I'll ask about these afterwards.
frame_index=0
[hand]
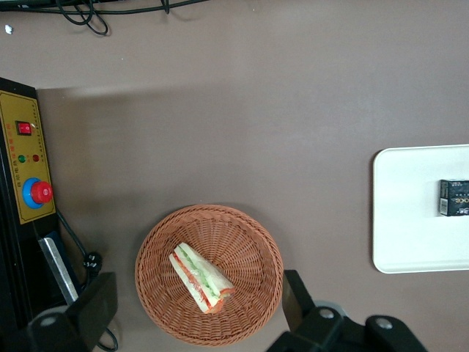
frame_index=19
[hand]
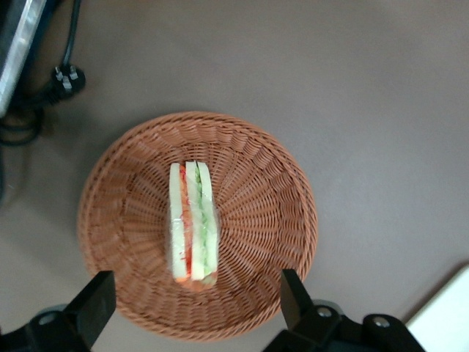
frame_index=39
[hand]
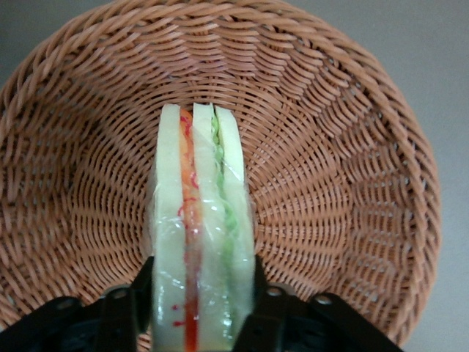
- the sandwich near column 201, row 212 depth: 14.0 centimeters
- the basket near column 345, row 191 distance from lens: 21.0 centimeters
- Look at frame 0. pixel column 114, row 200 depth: 59.7 centimeters
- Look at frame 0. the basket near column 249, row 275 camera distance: 60.0 centimeters
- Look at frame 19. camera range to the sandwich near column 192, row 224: 30.9 centimeters
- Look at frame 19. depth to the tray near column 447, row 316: 43.6 centimeters
